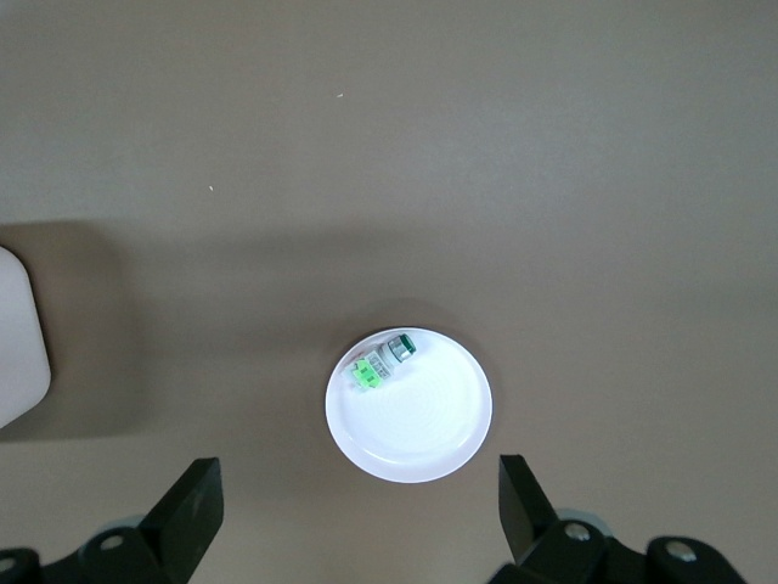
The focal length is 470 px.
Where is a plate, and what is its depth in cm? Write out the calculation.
Location: (419, 426)
Opposite edges: (351, 347), (466, 463)
Size in pixels = sqrt((466 - 351)^2 + (463 - 347)^2) = 163 px
Real size: about 18.7 cm
Depth = focal length * real size / size in pixels = 470 * 18.7 / 163 = 53.9 cm
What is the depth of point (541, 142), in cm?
47.5
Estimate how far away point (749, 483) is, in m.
0.54
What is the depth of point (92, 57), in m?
0.48
